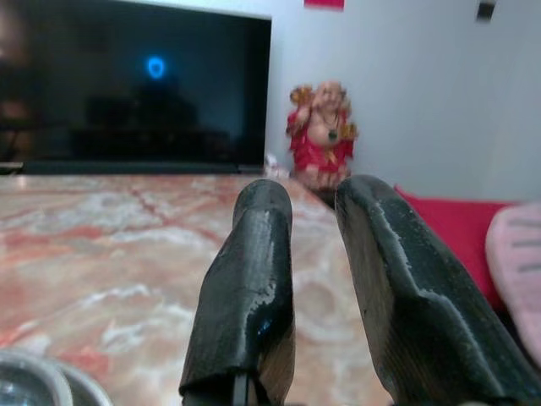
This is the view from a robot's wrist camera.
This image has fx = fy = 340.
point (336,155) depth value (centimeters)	147.5
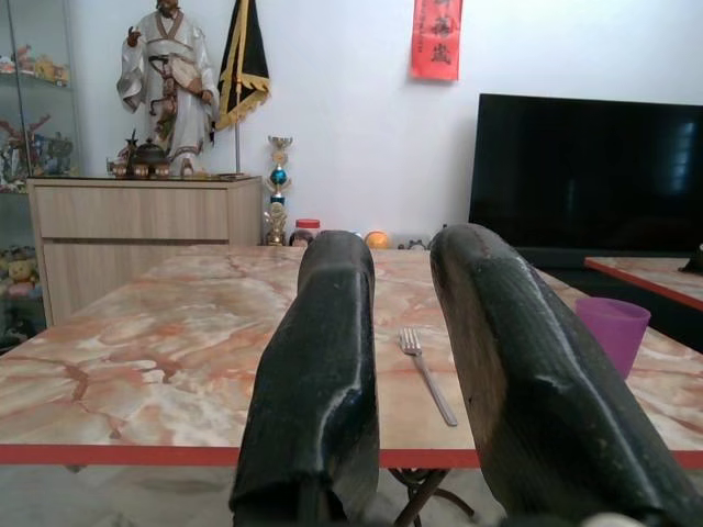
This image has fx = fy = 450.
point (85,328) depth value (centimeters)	57.6
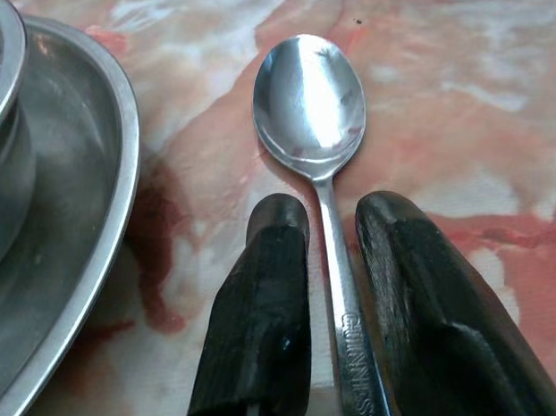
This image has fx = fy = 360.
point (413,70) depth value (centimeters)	14.7
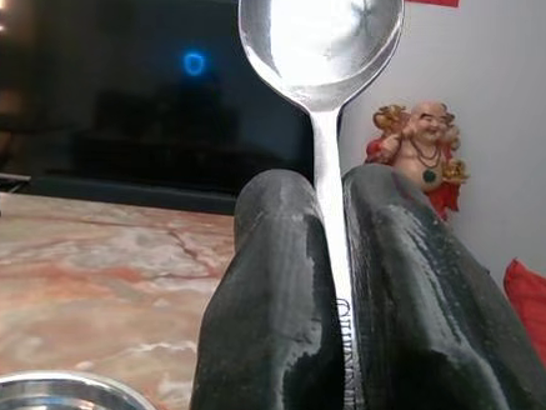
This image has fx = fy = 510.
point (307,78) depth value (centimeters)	11.8
